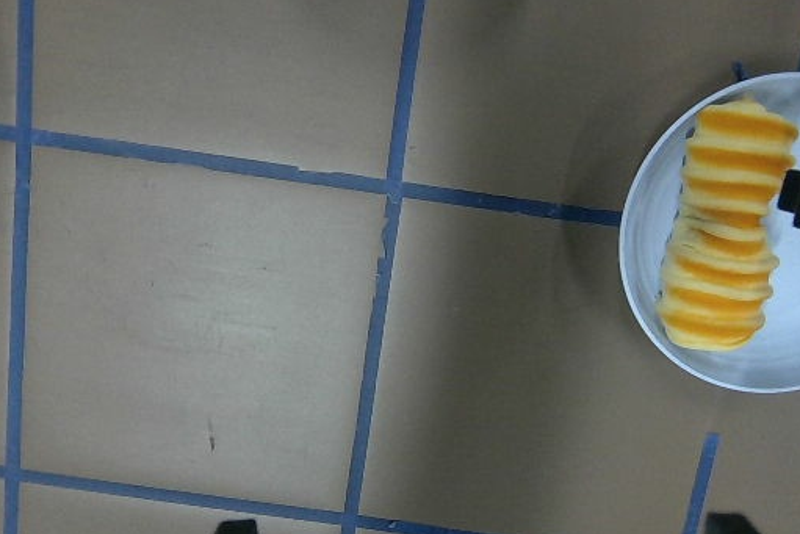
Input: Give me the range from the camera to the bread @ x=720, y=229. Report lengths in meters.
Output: 0.421 m.
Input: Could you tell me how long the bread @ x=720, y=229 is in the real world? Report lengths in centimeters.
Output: 14.8 cm.
